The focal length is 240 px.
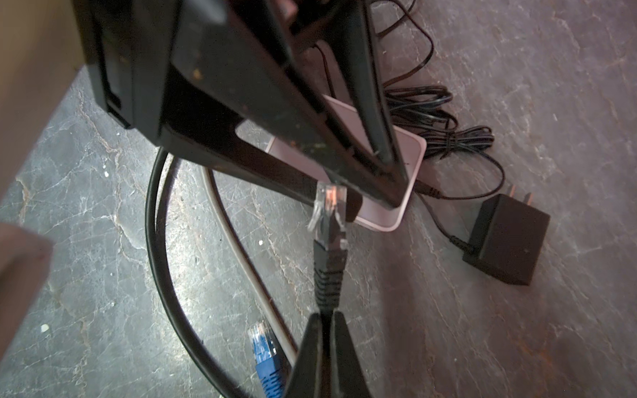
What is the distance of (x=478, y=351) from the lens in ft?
0.573

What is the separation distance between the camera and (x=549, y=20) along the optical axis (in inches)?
8.97

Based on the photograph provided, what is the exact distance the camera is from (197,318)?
17.1 cm

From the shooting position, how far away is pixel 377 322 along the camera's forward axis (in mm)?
175

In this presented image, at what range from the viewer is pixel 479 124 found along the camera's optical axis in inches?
8.07

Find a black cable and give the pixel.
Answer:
[330,272]

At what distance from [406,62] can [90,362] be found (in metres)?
0.315

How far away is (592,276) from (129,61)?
303 millimetres

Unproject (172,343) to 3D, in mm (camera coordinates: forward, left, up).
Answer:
(167, 98, -90)

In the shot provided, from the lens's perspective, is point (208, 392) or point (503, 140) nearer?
point (208, 392)

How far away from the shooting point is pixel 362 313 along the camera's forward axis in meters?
0.176

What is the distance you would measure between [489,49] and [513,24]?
0.040 m

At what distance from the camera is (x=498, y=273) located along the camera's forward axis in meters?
0.169

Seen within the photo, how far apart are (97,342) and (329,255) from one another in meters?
0.184

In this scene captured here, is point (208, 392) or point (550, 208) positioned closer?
point (208, 392)

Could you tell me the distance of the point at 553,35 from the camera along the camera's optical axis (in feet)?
0.739

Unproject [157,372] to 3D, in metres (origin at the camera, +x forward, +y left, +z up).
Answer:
(0.164, 0.105, -0.106)

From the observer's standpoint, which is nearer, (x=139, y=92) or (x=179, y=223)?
(x=139, y=92)
